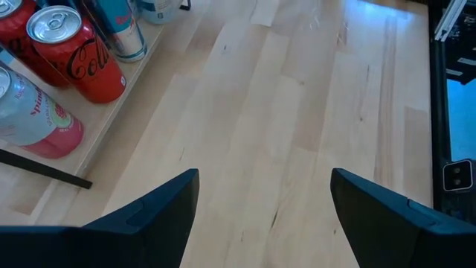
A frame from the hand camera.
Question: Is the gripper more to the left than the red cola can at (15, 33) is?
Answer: no

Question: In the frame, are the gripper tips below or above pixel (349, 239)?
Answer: above

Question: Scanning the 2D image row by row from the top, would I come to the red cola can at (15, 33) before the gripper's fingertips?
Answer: yes

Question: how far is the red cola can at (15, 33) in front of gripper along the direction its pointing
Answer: roughly 20 centimetres

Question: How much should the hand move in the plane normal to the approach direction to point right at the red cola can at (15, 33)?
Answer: 27 centimetres left, then 7 centimetres up

